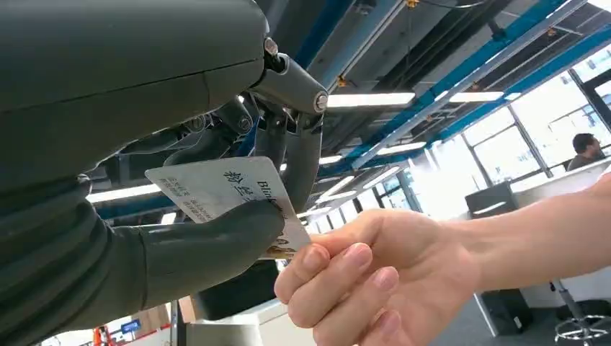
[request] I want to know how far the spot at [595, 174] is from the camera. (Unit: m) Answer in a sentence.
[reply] The range from the camera to the spot at [595, 174] is 1.803 metres.
